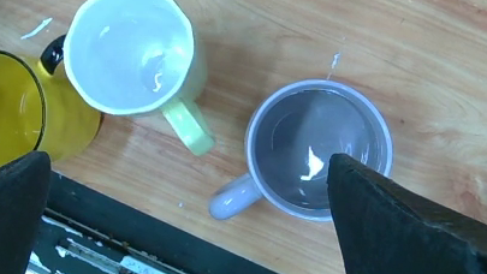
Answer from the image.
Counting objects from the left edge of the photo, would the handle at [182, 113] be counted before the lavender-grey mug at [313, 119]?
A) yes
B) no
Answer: A
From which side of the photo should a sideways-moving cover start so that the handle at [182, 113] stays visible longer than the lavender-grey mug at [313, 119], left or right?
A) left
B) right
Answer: B
